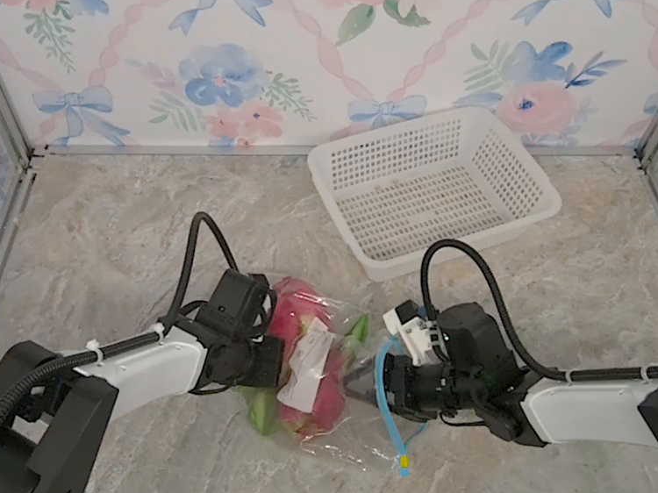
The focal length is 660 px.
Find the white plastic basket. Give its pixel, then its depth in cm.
(420, 195), 115.6 cm
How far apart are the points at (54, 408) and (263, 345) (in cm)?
36.9
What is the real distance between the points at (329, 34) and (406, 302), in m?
0.472
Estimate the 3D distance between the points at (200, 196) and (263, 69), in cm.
24.6
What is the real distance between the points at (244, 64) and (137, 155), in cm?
27.0
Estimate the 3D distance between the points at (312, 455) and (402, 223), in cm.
43.5
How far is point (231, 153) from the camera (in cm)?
124.3
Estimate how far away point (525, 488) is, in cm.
85.1
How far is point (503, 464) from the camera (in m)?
0.870
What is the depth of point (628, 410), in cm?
54.6
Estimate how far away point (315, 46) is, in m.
1.090
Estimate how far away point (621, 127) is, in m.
1.233
